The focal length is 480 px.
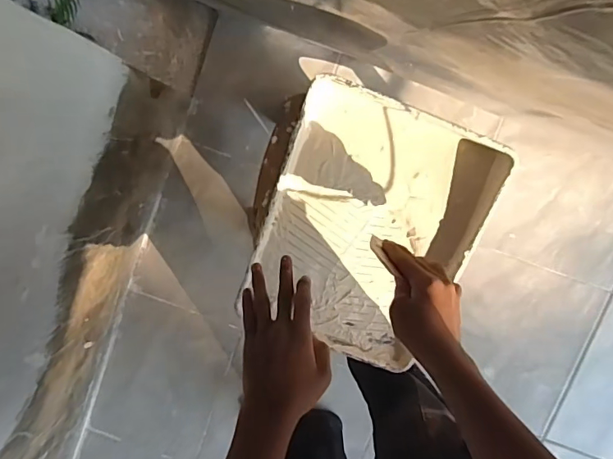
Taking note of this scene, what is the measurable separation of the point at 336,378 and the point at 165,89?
794 millimetres

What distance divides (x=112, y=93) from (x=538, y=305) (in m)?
1.04

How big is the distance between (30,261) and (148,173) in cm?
42.1

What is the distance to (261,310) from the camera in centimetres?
54.3

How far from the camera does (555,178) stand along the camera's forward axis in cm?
108.6

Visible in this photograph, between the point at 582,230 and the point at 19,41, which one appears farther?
the point at 582,230

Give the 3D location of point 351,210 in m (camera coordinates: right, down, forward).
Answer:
(0.063, -0.028, 0.684)

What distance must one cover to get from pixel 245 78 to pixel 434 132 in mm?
626

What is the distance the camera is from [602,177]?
1.11 meters

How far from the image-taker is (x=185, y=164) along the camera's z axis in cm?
112.6

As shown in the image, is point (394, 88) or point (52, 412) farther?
point (394, 88)

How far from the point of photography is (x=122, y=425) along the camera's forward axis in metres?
1.24

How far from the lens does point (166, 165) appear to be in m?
1.10

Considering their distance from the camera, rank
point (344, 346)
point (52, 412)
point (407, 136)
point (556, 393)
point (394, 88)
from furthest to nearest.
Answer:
1. point (556, 393)
2. point (394, 88)
3. point (52, 412)
4. point (344, 346)
5. point (407, 136)

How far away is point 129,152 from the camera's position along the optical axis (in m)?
0.85

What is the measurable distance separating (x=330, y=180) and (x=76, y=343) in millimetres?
639

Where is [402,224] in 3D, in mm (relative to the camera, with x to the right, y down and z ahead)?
(135, -6, 681)

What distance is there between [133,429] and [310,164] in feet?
3.18

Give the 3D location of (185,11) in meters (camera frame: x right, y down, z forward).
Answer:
(-0.286, -0.511, 1.103)

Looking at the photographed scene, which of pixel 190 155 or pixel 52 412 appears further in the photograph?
pixel 190 155

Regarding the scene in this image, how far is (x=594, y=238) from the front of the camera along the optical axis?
1160 mm

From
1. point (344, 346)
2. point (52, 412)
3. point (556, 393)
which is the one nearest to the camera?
point (344, 346)

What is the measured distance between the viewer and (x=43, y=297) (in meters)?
0.72
